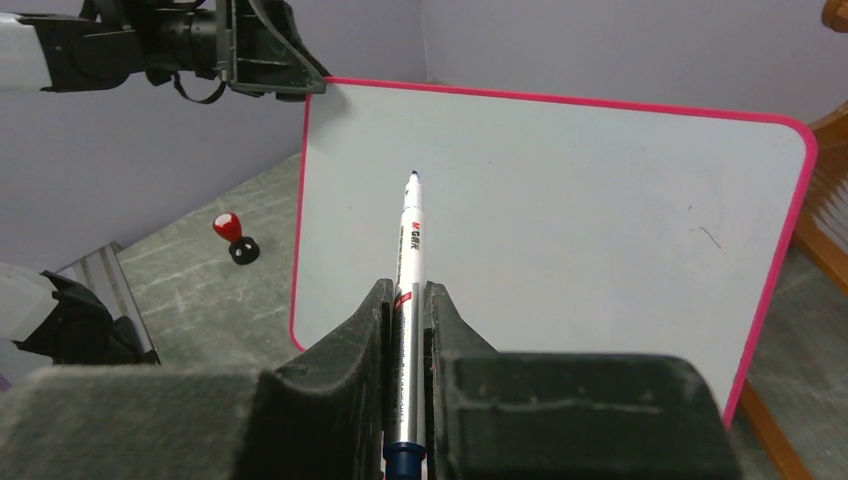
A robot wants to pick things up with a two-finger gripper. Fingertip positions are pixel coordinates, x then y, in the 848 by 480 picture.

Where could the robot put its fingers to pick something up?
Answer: [[218, 243], [249, 228]]

